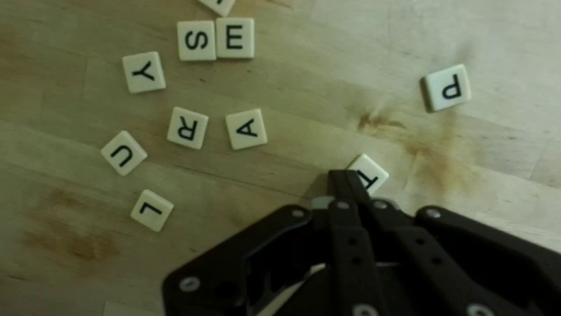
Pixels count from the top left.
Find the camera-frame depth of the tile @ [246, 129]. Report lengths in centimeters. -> 16.9 cm
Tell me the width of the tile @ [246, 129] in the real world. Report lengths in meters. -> 0.020 m
